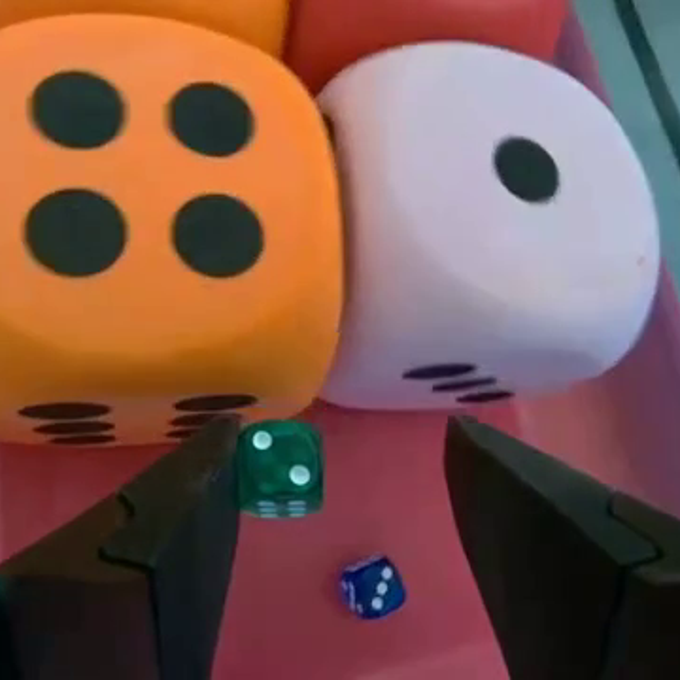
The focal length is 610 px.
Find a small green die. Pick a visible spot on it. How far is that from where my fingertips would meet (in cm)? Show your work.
Where the fingertips would meet: at (354, 443), depth ≈ 10.9 cm
Small green die: at (282, 469), depth ≈ 10.2 cm
Forward = object depth - fingertip depth = 10.2 - 10.9 = -0.7 cm
Right of the fingertips ≈ -1.3 cm
Down from the fingertips ≈ 0.3 cm
Total distance = √(forward² + right² + down²) = √((-0.7)² + (-1.3)² + 0.3²) = 1.5 cm
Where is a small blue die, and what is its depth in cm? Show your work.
Pixel: (371, 586)
Edges: (342, 600), (401, 578)
Span in pixels = √((401 - 342)² + (600 - 578)²) = 63 px
True span ≈ 1.8 cm
Depth = focal length · true span / span in pixels = 610 · 1.8 / 63 = 17.4 cm
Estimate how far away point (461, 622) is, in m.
0.18
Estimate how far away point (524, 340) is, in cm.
13.6
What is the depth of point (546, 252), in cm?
13.4
